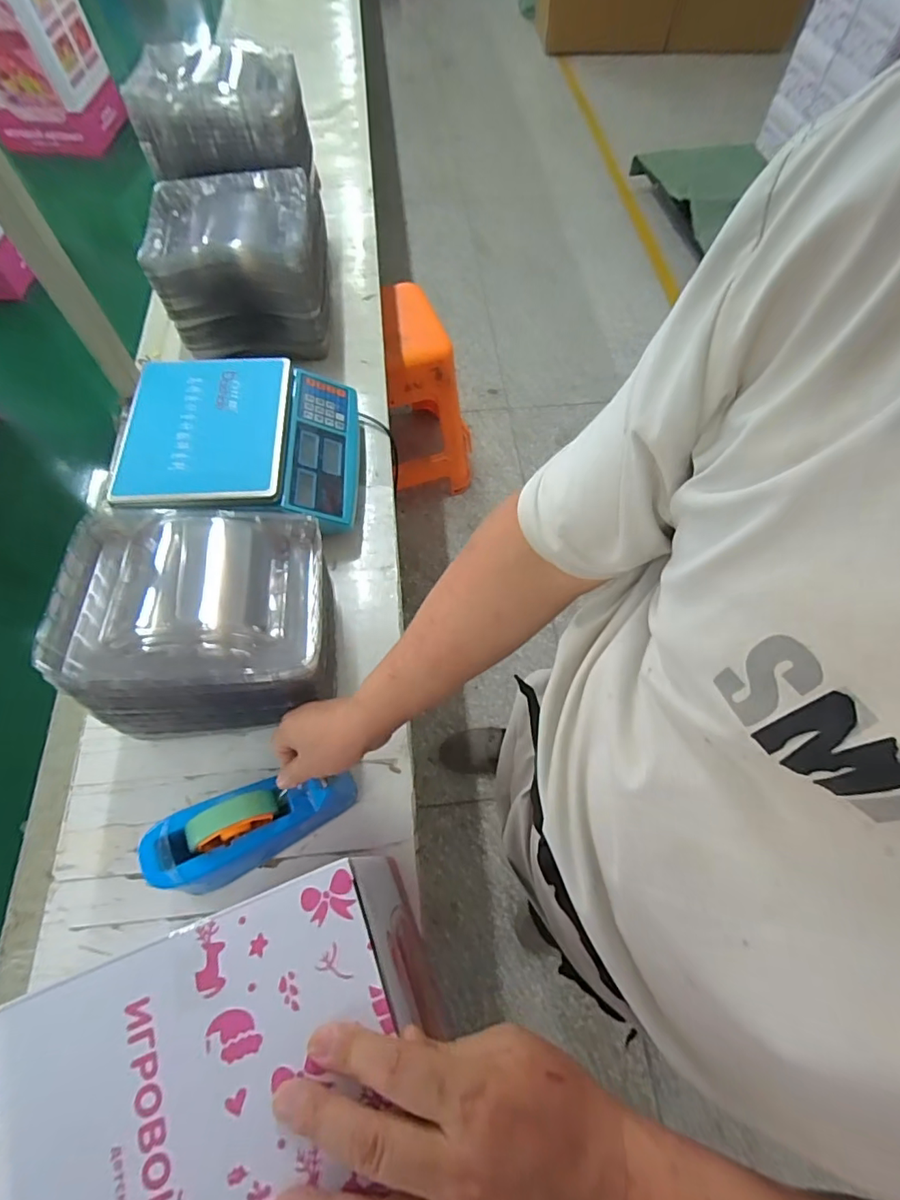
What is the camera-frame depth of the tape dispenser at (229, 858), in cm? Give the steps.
Edges: (140, 871), (357, 785)
Physical size parallel to the image plane ≈ 24.9 cm
Size in pixels = √((357 - 140)² + (871 - 785)²) = 233 px
Focal length ≈ 520 px
Distance = focal length × physical size / size in pixels = 520 × 24.9 / 233 = 55.6 cm
